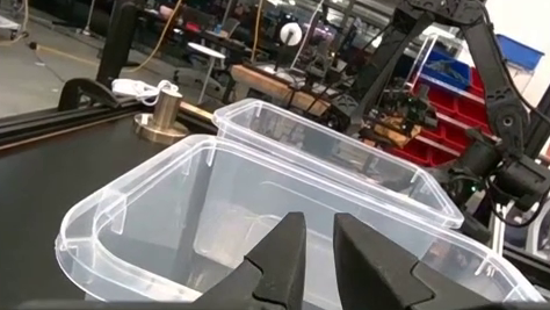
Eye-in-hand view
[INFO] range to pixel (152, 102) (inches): 32.8
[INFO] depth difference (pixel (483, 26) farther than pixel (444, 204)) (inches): 8.4
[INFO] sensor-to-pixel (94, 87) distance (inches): 29.3
